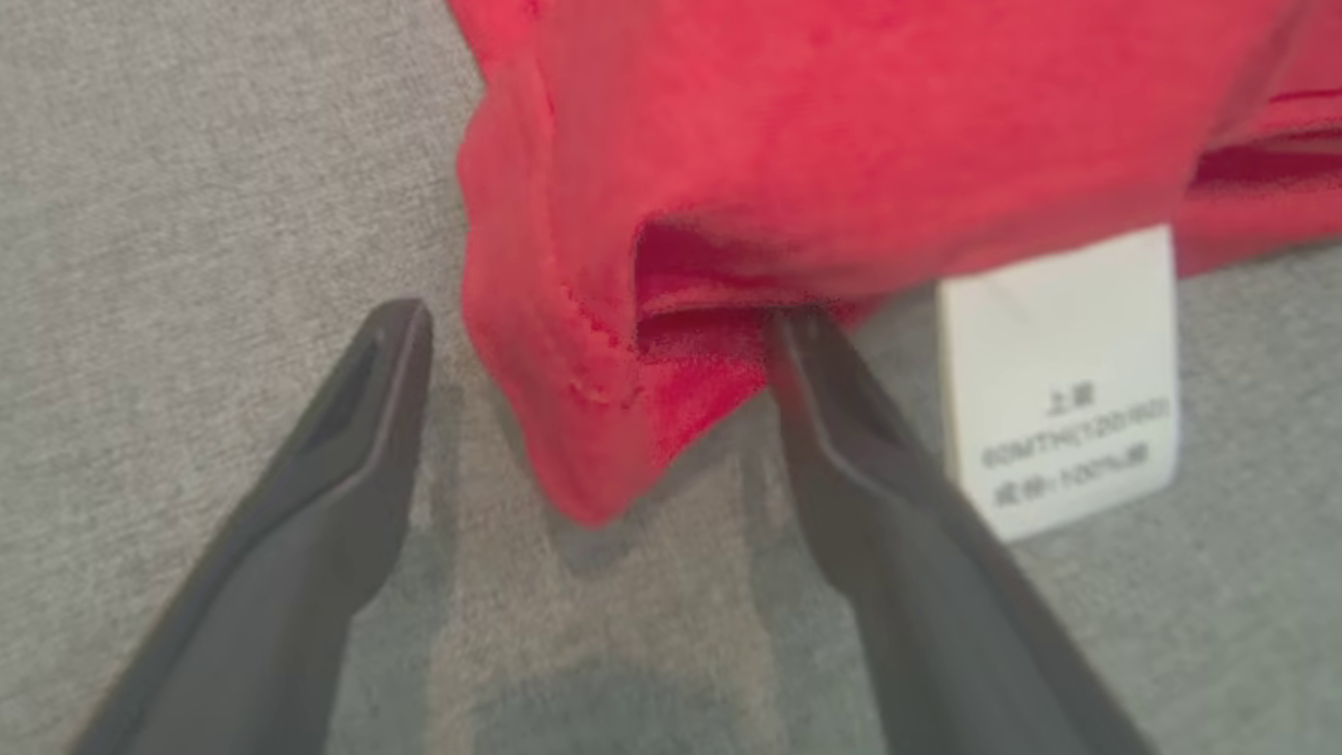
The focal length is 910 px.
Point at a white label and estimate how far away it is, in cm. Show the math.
Position in the image: (1055, 325)
Opposite edges: (1053, 257), (1074, 520)
Size in the image = √((1074 - 1053)² + (520 - 257)²) = 264 px
Real size ≈ 2.9 cm
Depth = focal length × real size / size in the image = 910 × 2.9 / 264 = 10.0 cm
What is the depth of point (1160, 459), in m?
0.098
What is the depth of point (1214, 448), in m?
0.132
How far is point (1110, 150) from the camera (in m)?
0.088
